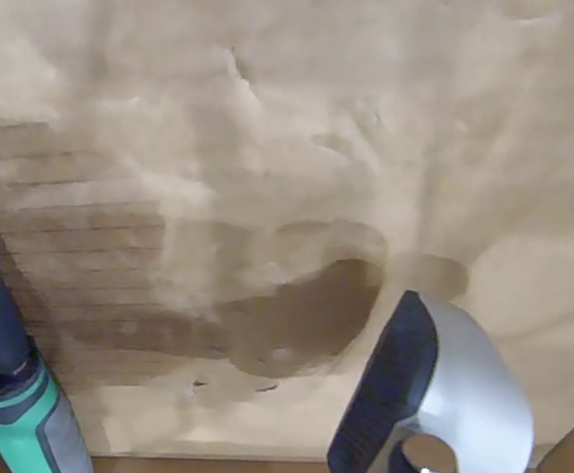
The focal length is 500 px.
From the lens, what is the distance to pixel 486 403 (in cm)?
8.7

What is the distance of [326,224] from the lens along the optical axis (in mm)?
130

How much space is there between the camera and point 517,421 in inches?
3.42

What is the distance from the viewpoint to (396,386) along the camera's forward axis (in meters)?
0.091

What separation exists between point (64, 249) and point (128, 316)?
0.104 ft

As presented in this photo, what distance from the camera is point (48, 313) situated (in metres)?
0.141

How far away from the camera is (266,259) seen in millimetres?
136

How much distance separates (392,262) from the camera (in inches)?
5.57

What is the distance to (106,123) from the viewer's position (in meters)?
0.104

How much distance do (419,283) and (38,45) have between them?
0.113m

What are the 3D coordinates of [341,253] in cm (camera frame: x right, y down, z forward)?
(1.3, 0.7, 13.7)

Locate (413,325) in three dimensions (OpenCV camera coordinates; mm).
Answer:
(22, 18, 99)

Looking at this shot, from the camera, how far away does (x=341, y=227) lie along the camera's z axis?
0.131 meters

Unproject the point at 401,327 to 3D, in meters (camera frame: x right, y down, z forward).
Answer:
(0.021, 0.019, 0.101)
